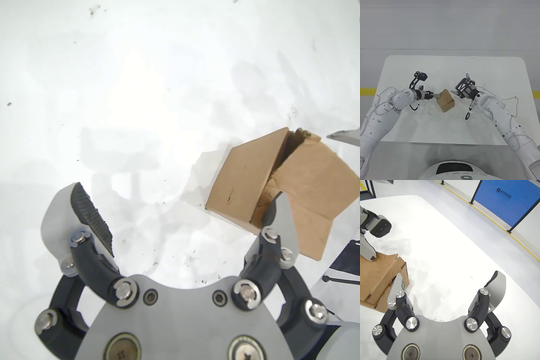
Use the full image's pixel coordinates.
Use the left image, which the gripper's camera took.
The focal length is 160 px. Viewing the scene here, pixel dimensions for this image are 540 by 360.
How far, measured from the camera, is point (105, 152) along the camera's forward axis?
15.1 centimetres

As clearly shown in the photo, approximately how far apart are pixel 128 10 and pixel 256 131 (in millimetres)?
191

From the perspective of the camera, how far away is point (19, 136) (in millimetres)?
128

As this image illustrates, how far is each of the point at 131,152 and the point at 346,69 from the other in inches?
16.79

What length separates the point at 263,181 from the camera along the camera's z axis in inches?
4.32

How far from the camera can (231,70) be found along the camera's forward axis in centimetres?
19.4

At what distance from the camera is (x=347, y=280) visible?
116.2 centimetres

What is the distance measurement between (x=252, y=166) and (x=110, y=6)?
0.656 feet

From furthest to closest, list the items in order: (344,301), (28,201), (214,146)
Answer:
(344,301) → (214,146) → (28,201)

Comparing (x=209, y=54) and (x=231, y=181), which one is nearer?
(x=231, y=181)

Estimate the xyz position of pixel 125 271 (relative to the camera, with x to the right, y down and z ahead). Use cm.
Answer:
(-5.4, 9.2, 15.9)

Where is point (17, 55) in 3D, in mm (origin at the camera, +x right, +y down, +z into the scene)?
(-136, -104, 125)

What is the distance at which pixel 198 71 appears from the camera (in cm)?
17.9

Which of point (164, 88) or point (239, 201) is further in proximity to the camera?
point (164, 88)

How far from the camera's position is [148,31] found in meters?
0.160

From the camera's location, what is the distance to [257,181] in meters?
0.116

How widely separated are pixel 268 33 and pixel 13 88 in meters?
0.300

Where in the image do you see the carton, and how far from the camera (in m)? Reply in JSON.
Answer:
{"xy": [244, 180], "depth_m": 0.130}
